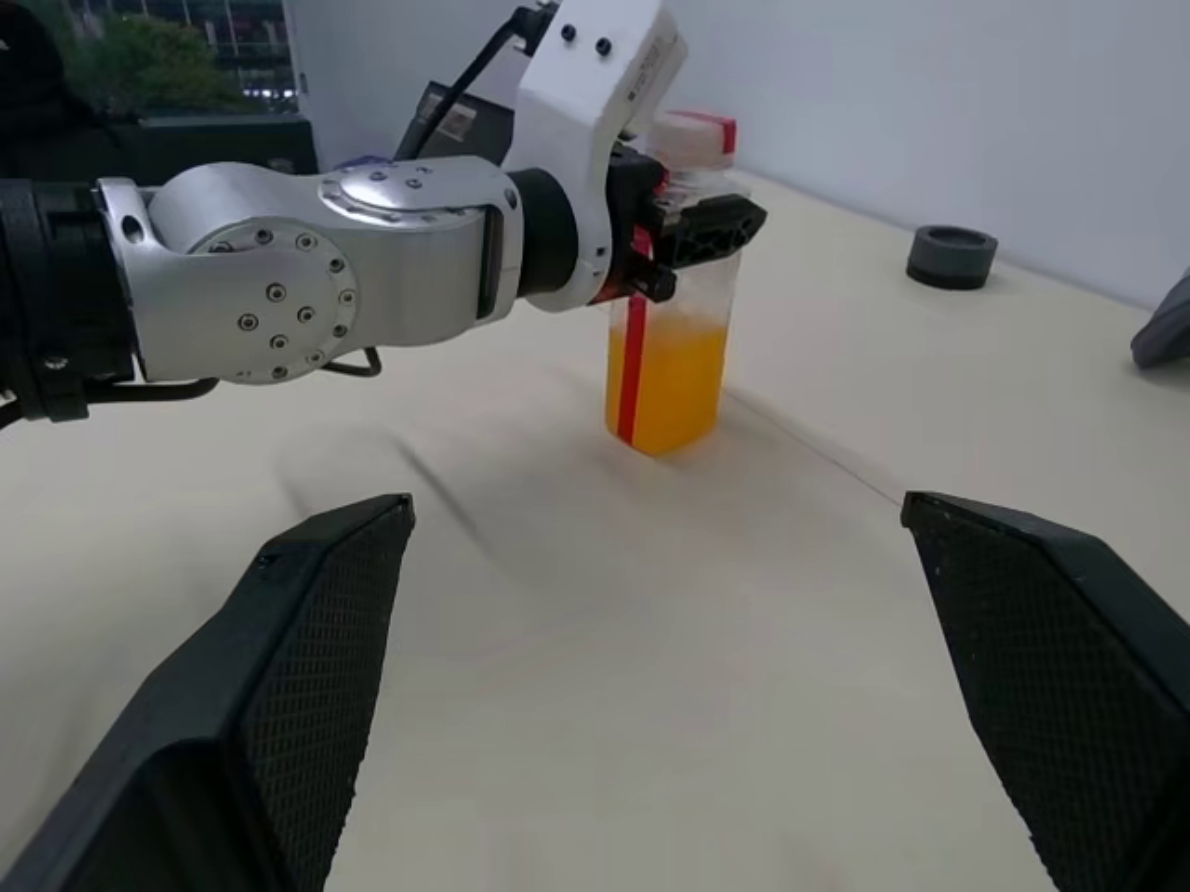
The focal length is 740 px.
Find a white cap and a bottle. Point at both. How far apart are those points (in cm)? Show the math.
White cap: pixel (688, 140), depth ≈ 31.2 cm
Bottle: pixel (666, 348), depth ≈ 37.2 cm
Offset across the image ≈ 8.1 cm
Depth offset = 37.2 - 31.2 = 6.0 cm
Distance = sqrt(offset across the image^2 + depth offset^2) = sqrt(8.1^2 + 6.0^2) = 10.1 cm
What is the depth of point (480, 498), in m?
0.35
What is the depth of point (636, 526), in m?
0.34
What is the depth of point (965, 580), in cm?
8.8
